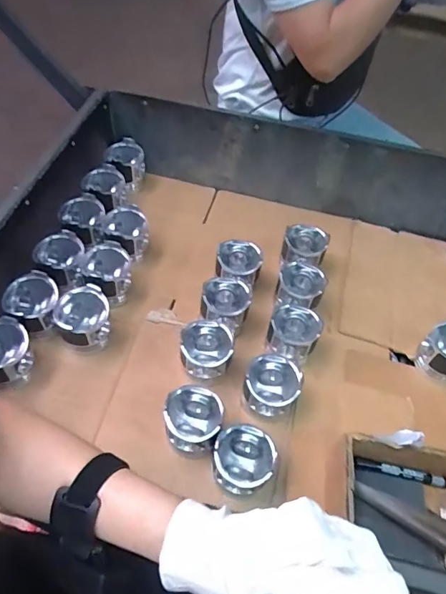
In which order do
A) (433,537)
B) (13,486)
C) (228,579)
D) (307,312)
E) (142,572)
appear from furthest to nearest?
(307,312) > (433,537) > (142,572) > (13,486) > (228,579)

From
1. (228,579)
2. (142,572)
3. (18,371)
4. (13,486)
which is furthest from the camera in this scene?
(18,371)

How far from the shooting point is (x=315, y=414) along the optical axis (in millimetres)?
699

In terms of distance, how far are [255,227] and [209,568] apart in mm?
740

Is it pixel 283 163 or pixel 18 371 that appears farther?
pixel 283 163

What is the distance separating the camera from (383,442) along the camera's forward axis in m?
0.588

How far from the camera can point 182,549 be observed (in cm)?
27.8

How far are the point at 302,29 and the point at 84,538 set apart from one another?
81.0 centimetres

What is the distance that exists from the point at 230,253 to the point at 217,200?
205 mm

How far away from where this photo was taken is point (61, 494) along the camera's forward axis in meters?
0.315

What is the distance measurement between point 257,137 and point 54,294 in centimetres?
50.4

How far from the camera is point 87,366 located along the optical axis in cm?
71.4

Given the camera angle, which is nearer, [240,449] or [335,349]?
[240,449]

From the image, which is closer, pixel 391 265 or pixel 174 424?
pixel 174 424

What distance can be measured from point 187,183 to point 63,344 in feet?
1.571

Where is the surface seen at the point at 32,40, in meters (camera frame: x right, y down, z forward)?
(-0.341, -0.460, 0.804)

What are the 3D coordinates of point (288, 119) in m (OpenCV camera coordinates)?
(0.136, -0.366, 0.921)

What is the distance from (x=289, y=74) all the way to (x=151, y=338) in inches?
21.84

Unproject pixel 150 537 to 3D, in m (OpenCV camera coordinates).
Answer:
(-0.050, 0.167, 0.307)

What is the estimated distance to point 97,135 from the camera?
0.950 m

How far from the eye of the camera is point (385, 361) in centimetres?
76.4

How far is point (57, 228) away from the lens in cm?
77.2

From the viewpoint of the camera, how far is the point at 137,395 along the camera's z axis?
2.278ft
